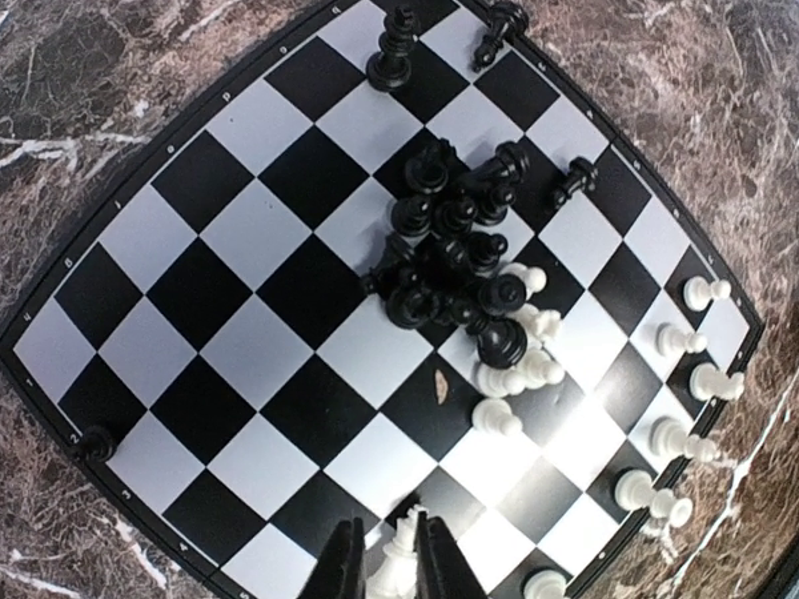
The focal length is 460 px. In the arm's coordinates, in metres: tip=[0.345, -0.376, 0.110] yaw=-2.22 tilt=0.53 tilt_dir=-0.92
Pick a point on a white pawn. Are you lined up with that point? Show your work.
White pawn: pixel (635, 493)
Where the gripper would land: (359, 456)
Offset right in the picture ≈ 0.120 m
Offset up in the picture ≈ -0.029 m
Picture right, in the arm's axes = (cos(yaw), sin(yaw)) = (cos(-2.22), sin(-2.22)) = (-0.605, -0.797)
Picture up, in the arm's axes = (-sin(yaw), cos(yaw)) = (0.797, -0.605)
Move = offset right · picture right + offset up · picture up = 0.120 · (-0.605, -0.797) + (-0.029) · (0.797, -0.605) = (-0.096, -0.078) m
Target = tip + move = (0.345, -0.376) + (-0.096, -0.078) = (0.249, -0.454) m
Length of the move = √((-0.096)² + (-0.078)²) = 0.124 m
Lined up (within 0.02 m)? 0.124 ≥ 0.02, so no
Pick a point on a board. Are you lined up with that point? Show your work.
Board: pixel (200, 320)
Where the gripper would land: (359, 456)
Offset right in the picture ≈ -0.059 m
Offset up in the picture ≈ 0.053 m
Picture right, in the arm's axes = (cos(yaw), sin(yaw)) = (cos(-2.22), sin(-2.22)) = (-0.605, -0.797)
Picture up, in the arm's axes = (-sin(yaw), cos(yaw)) = (0.797, -0.605)
Move = offset right · picture right + offset up · picture up = -0.059 · (-0.605, -0.797) + 0.053 · (0.797, -0.605) = (0.078, 0.015) m
Target = tip + move = (0.345, -0.376) + (0.078, 0.015) = (0.423, -0.361) m
Length of the move = √(0.078² + 0.015²) = 0.079 m
Lined up (within 0.02 m)? 0.079 ≥ 0.02, so no
